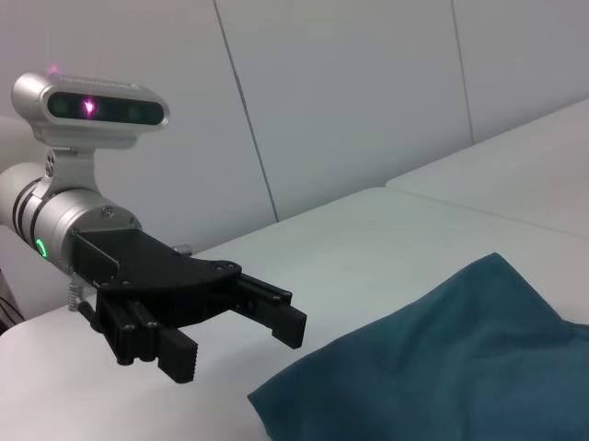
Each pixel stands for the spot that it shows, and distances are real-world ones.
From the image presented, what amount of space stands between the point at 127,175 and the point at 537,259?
1.851 feet

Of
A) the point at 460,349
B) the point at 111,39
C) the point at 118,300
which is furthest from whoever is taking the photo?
the point at 111,39

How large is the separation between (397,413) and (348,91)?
62.5 centimetres

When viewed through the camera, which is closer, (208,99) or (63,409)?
(63,409)

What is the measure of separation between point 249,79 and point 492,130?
459mm

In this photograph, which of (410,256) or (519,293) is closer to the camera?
(519,293)

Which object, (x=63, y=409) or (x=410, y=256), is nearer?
(x=63, y=409)

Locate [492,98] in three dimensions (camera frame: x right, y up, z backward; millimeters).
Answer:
(342, 220, -996)

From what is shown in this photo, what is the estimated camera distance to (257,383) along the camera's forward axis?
0.469 m

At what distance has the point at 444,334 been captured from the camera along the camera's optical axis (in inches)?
17.61

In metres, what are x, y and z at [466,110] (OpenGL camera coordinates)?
(0.291, 0.197, -0.983)

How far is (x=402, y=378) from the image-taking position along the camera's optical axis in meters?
0.411

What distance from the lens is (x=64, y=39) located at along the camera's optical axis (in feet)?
2.425

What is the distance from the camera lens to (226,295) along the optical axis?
349mm

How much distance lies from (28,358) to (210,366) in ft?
0.837

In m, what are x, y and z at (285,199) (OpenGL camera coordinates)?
(-0.023, 0.037, -0.911)

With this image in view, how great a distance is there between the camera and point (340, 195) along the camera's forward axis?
94.1cm

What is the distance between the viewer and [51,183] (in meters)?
0.382

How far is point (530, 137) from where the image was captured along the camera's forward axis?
0.919m

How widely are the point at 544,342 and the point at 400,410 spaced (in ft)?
0.398

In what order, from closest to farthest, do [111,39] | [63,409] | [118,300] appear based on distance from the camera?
[118,300], [63,409], [111,39]

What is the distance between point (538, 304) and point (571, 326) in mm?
30

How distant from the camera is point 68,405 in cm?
51.5
